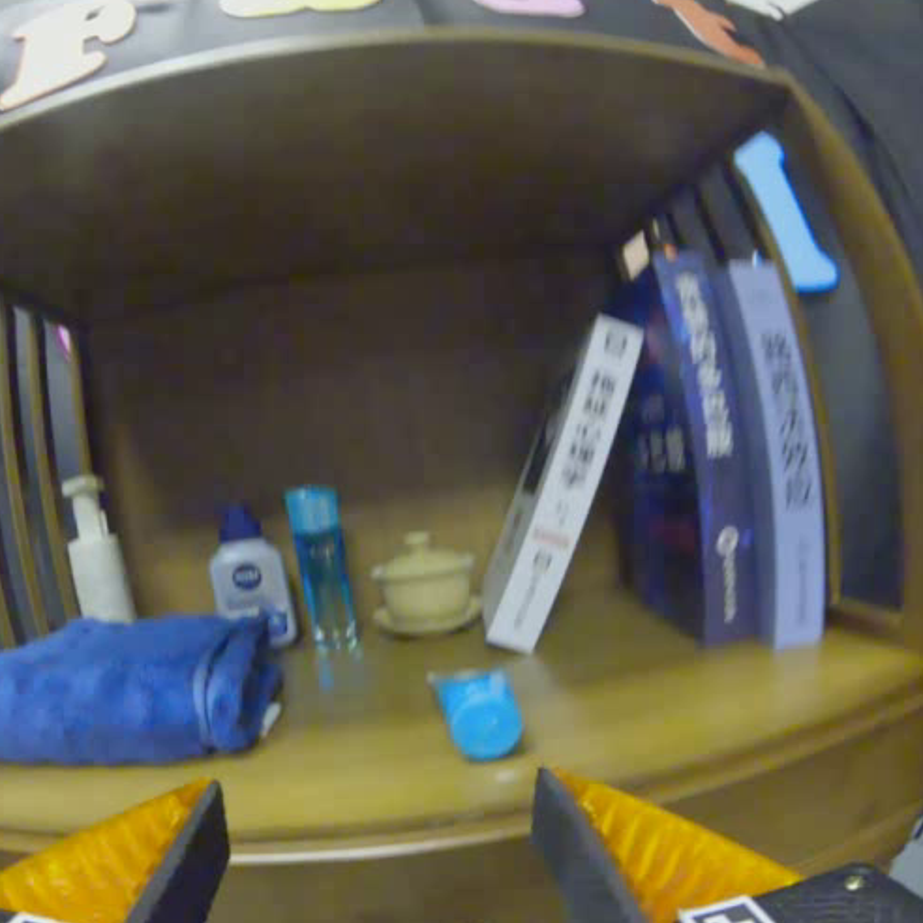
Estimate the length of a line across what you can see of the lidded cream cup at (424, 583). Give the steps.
True size: about 7.5 cm
Edges: (376, 586), (477, 581)
Size in pixels = sqrt((477 - 376)^2 + (586 - 581)^2) = 101 px
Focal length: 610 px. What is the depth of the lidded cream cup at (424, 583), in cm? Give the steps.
Depth = focal length * true size / size in pixels = 610 * 7.5 / 101 = 45.3 cm
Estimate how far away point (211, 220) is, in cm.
36.1
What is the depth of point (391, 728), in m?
0.301
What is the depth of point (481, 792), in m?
0.224
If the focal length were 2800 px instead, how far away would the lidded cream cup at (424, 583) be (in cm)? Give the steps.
Depth = focal length * true size / size in pixels = 2800 * 7.5 / 101 = 207.9 cm
